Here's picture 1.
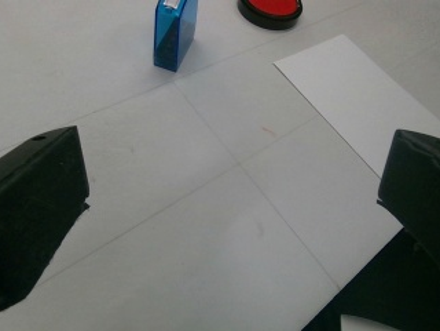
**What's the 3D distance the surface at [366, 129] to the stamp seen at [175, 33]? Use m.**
0.18

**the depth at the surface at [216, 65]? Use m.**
0.26

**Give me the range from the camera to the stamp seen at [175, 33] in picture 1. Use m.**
0.22

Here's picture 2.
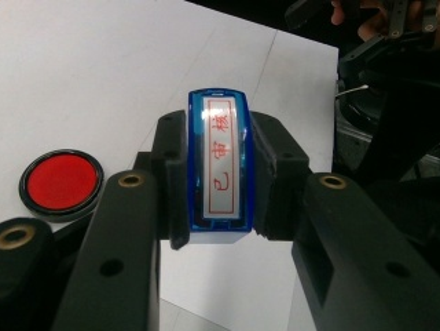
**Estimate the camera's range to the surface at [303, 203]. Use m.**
0.09

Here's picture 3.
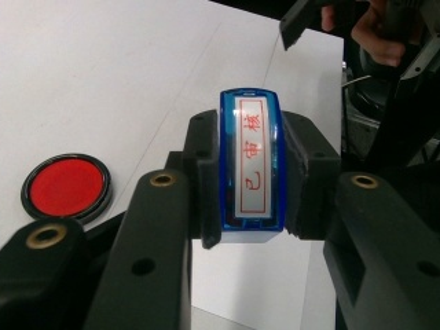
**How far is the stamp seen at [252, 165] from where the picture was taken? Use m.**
0.10

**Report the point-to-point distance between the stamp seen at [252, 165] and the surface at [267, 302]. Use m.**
0.17

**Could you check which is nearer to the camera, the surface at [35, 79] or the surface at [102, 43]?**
surface at [35, 79]

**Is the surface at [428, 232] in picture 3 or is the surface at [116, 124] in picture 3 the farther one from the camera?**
surface at [116, 124] in picture 3

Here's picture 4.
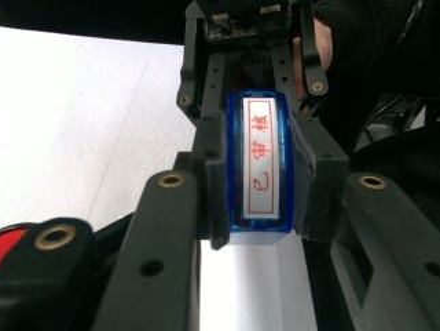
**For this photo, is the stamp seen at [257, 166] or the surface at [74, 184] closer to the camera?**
stamp seen at [257, 166]

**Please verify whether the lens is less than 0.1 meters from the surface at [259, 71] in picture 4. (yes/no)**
No.

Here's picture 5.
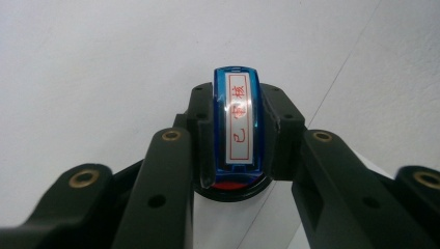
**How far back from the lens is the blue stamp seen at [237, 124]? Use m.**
0.10

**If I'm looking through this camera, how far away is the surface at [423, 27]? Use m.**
0.20

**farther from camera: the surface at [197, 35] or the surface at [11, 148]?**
surface at [197, 35]

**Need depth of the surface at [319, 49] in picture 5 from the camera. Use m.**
0.18

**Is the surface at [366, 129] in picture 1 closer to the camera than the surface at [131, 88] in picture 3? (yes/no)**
Yes.

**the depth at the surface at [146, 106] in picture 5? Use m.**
0.15

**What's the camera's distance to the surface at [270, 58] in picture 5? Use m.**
0.18

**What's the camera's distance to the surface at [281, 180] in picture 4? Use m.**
0.11

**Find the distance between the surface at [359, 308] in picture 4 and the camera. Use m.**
0.07

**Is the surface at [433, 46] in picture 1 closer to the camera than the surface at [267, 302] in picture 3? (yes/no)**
No.

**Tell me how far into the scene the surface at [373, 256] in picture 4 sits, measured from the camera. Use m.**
0.06

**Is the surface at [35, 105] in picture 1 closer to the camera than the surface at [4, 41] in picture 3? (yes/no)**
Yes.

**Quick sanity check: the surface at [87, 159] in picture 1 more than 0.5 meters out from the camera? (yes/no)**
No.

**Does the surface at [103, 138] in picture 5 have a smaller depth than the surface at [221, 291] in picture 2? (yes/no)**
Yes.

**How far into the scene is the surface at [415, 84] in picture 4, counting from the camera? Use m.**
0.34

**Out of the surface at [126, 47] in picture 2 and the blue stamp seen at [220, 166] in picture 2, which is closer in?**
blue stamp seen at [220, 166] in picture 2

